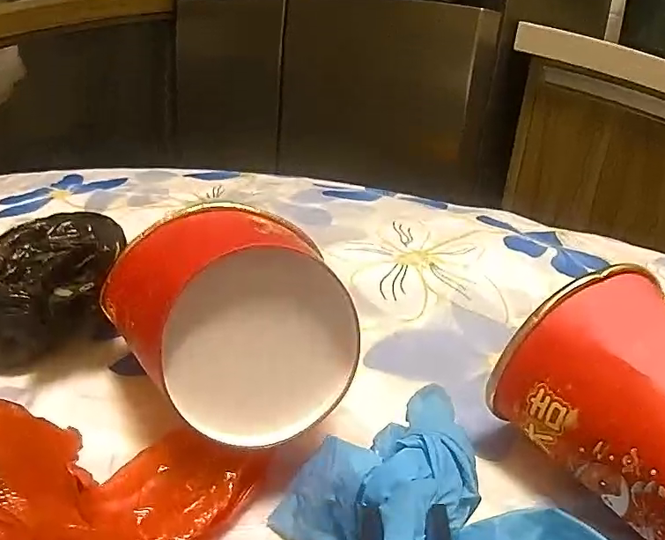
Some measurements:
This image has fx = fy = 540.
<question>For the spot at column 410, row 488 and the small wadded black plastic bag at column 22, row 281, which is farther from the camera? Use a full sentence.</question>
<answer>Of the pair the spot at column 410, row 488 and the small wadded black plastic bag at column 22, row 281, the one farther out is the small wadded black plastic bag.</answer>
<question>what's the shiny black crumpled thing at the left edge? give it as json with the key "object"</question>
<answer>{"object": "plastic bag"}</answer>
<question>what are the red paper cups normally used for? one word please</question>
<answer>drinking</answer>
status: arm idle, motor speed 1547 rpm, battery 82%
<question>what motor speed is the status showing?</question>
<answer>1547 rpm</answer>
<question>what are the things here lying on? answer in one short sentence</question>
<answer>they're on a table covered with a white cloth that has a blue floral pattern.</answer>
